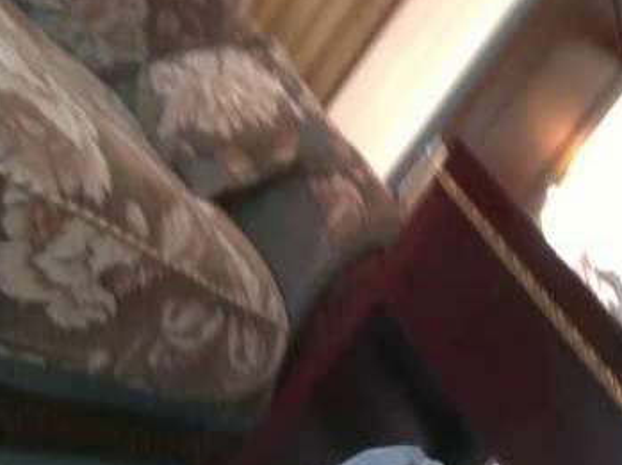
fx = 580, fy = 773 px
Q1. Need the closer of the spot at pixel (65, 307) and the spot at pixel (562, 45) to the camera.
A1. The spot at pixel (65, 307).

Q2. Is the spot at pixel (430, 351) nearer the camera than the spot at pixel (603, 15), or is it the reverse?
A2. The spot at pixel (430, 351).

Q3. Let me know how far beyond the spot at pixel (246, 319) the spot at pixel (476, 98) sits along the viewing direction.
A3. 1.33 metres.

